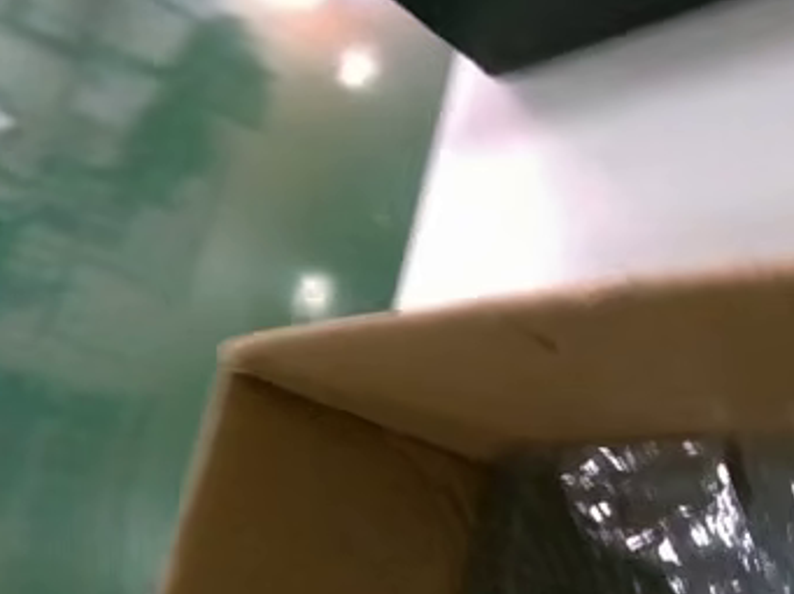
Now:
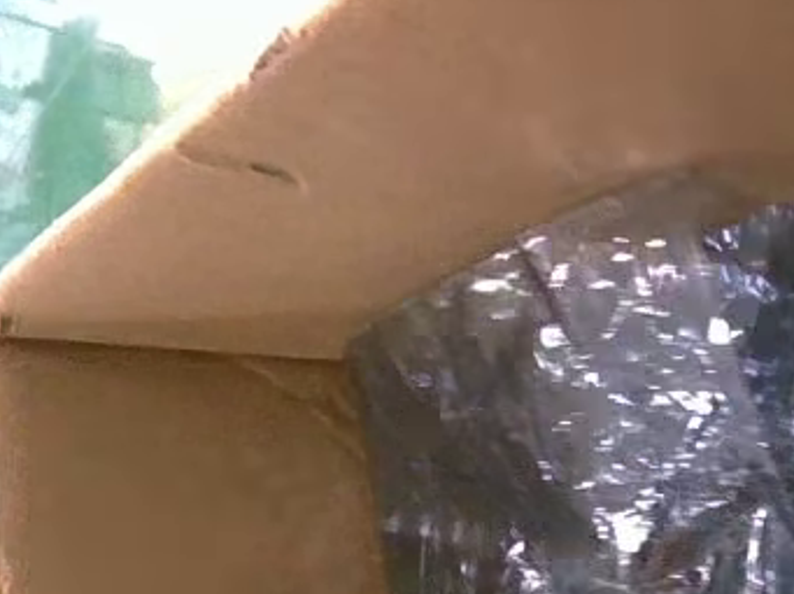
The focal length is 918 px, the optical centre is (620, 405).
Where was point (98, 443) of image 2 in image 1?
[276, 476]
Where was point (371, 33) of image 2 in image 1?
[686, 299]
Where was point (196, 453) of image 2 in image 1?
[342, 504]
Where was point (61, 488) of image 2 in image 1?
[239, 505]
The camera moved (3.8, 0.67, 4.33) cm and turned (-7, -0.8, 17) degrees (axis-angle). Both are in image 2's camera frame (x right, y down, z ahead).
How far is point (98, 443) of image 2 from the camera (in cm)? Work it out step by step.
In image 1: (276, 476)
Lens distortion: small
With the camera's turn undone = (276, 476) rotated by (7, 0.8, -17) degrees = (312, 460)
Shift in x = 312 - 98 = 214 px
Pixels from centre = 312 - 620 = -308 px
Depth = (focal length * move right - pixels from centre * move ahead) / shift = (918 * 3.8 - (-308) * 4.33) / 214 = (3488.4 - (-1333.64)) / 214 = 4822.04 / 214 = 22.5 cm
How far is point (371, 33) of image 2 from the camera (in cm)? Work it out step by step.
In image 1: (686, 299)
Lens distortion: small
With the camera's turn undone = (686, 299) rotated by (7, 0.8, -17) degrees = (649, 168)
Shift in x = 649 - 371 = 278 px
Pixels from centre = 649 - 620 = 29 px
Depth = (focal length * move right - pixels from centre * move ahead) / shift = (918 * 3.8 - 29 * 4.33) / 278 = (3488.4 - 125.57) / 278 = 3362.83 / 278 = 12.1 cm
